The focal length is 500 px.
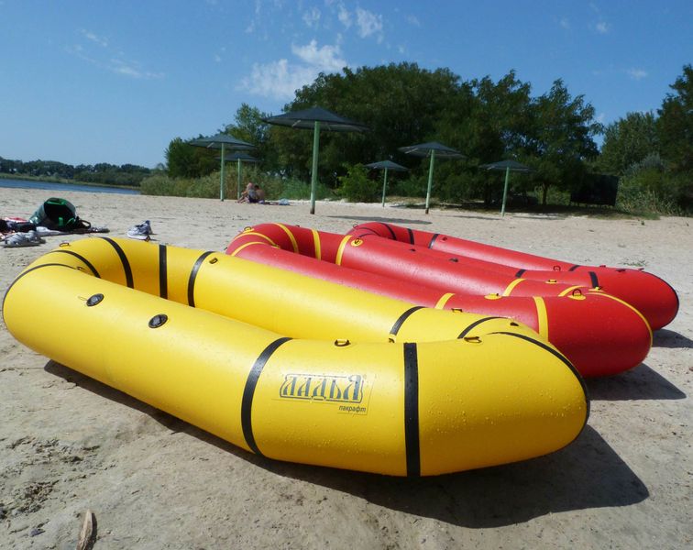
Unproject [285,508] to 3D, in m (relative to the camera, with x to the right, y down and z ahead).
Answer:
(-0.22, 0.85, 1.84)

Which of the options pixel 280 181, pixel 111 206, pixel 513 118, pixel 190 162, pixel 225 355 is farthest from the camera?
pixel 190 162

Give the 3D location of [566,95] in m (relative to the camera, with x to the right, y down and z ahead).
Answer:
(8.80, -7.19, 20.17)

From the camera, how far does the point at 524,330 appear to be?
2273 mm

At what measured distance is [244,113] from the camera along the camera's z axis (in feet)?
135

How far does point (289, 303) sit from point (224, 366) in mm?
841

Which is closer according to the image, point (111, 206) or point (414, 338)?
point (414, 338)

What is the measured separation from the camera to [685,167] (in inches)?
823

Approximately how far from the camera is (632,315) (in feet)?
9.40

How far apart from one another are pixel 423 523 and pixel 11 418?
6.11ft

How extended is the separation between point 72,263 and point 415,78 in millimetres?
27735

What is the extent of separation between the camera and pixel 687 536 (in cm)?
182

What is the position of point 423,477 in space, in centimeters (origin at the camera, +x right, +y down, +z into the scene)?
(32, 84, 209)

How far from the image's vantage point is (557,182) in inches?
791

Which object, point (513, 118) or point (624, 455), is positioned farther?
point (513, 118)

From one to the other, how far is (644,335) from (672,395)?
0.46 meters

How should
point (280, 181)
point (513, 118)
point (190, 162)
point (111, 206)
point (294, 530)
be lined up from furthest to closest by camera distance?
point (190, 162) > point (280, 181) > point (513, 118) > point (111, 206) > point (294, 530)

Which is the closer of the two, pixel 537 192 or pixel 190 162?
pixel 537 192

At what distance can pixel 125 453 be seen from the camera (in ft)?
6.88

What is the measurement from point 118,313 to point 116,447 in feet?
2.08

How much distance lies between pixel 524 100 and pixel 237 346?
21695 millimetres

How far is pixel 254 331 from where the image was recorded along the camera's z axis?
7.47 ft

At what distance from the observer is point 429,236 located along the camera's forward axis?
18.3 ft
